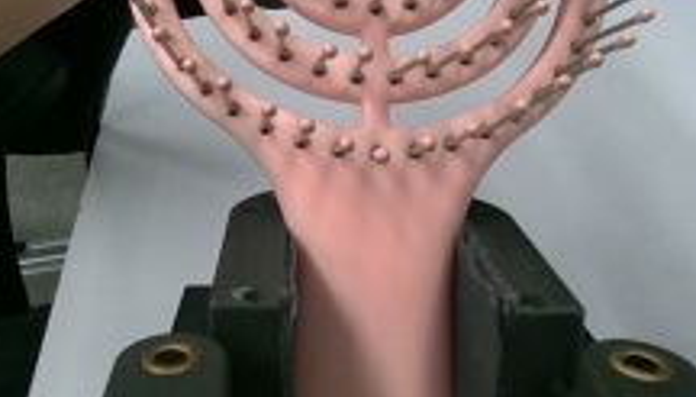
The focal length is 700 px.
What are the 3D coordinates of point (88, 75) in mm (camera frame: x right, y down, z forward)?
(-171, -81, 449)

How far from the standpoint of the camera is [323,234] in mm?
79

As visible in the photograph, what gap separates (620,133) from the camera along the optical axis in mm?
353

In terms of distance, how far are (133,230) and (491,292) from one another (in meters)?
0.293

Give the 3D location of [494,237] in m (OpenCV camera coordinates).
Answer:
(0.017, 0.004, 0.082)

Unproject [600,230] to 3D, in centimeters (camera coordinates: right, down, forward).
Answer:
(10.6, 1.4, 30.5)

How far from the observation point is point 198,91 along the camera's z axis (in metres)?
0.079

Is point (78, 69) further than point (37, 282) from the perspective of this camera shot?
No

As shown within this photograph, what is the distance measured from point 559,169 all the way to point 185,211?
181mm

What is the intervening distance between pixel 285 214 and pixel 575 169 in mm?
279

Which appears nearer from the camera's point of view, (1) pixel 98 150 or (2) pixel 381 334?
(2) pixel 381 334

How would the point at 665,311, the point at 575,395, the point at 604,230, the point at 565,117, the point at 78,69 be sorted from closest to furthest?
the point at 575,395, the point at 665,311, the point at 604,230, the point at 565,117, the point at 78,69

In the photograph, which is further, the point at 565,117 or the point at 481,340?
the point at 565,117

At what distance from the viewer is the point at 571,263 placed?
0.963 ft

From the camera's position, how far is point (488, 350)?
0.238ft

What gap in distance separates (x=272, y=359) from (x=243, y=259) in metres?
0.012

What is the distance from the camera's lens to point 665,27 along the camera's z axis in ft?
1.389

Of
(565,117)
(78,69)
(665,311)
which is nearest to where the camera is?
(665,311)

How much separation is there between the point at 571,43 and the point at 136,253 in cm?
28.1

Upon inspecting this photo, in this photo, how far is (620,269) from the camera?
0.948 ft

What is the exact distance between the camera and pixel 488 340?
0.072m

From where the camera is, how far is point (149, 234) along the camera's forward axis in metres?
0.336

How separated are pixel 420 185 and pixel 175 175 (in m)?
0.307
